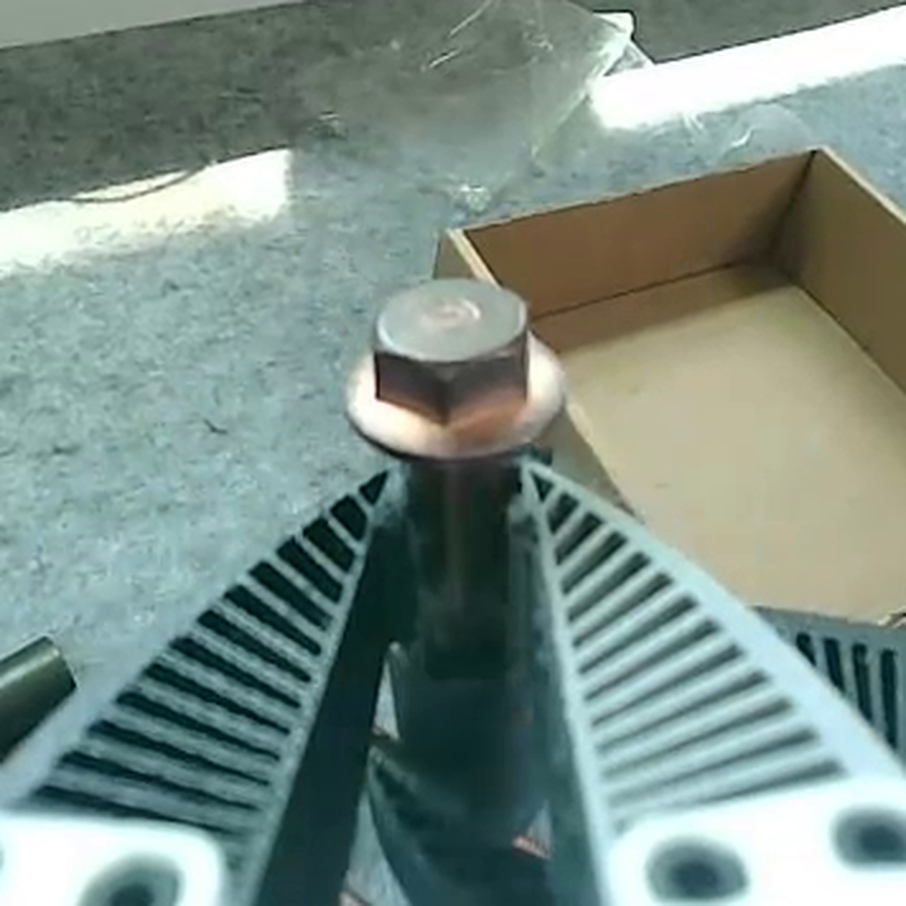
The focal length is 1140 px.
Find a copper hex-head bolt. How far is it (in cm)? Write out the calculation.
Pixel: (456, 383)
Opposite edges: (455, 281), (455, 456)
Span in the image = 456 - 281 = 175 px
Physical span: about 1.8 cm
Distance from the camera = focal length * physical span / span in the image = 1140 * 1.8 / 175 = 11.7 cm
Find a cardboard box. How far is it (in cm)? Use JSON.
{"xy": [802, 390], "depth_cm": 38.4}
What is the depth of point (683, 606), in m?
0.10
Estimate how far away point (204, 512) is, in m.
0.32
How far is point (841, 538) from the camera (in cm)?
34.1
